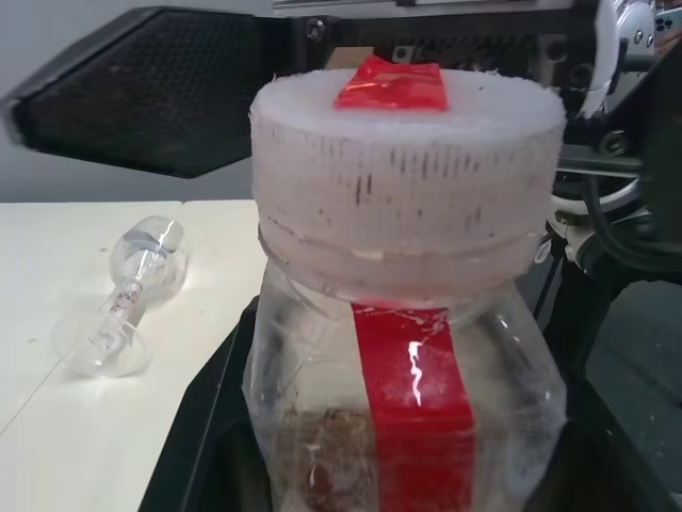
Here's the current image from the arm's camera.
The point at column 109, row 306 closer than the point at column 528, row 264? Answer in JSON. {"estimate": false}
The point at column 211, row 61 closer than the point at column 183, row 297? Answer in JSON. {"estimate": true}
The point at column 277, row 22 closer than the point at column 126, row 60? Answer in JSON. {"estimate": false}
does the camera sit more than 50 millimeters from the point at column 307, row 59
Answer in JSON. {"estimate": true}
need distance the point at column 528, row 264 to the point at column 126, row 60
(Unit: mm) Answer in JSON. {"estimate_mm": 73}
Length of the straight line joining the point at column 183, row 297 and the point at column 109, row 306 (mm)? Answer in JSON. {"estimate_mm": 68}
